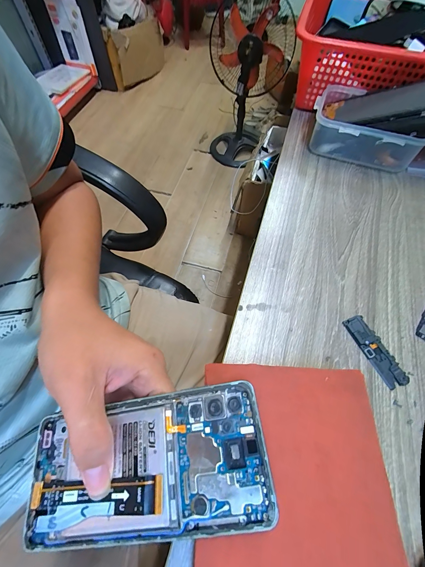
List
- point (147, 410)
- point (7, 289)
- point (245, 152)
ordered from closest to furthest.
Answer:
point (147, 410), point (7, 289), point (245, 152)

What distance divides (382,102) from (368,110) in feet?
0.051

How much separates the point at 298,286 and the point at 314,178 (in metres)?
0.166

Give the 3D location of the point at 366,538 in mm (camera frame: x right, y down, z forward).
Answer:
(88, 144, 142)

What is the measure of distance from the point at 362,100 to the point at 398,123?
76 mm

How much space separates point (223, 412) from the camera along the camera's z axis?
0.525 ft

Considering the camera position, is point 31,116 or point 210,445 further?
point 31,116

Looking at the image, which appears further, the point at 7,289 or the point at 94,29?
the point at 94,29

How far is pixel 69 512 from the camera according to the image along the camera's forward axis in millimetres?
153

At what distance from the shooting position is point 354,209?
30.5cm

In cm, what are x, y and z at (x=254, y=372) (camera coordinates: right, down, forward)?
(3.0, 6.3, 17.9)

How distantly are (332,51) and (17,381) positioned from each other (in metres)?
0.521

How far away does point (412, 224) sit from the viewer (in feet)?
0.966

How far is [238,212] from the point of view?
1.081 metres

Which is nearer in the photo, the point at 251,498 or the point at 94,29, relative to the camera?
the point at 251,498

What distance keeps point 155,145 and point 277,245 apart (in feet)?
4.908

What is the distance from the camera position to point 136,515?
0.471ft

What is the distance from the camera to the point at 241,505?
0.450 ft

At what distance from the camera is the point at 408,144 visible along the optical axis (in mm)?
298

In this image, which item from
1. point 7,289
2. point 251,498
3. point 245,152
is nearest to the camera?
point 251,498

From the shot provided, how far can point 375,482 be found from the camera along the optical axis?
0.497 ft

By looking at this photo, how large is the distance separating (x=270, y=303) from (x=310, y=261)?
0.227 ft

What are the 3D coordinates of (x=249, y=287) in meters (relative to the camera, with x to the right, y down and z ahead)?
(0.039, 0.004, 0.258)
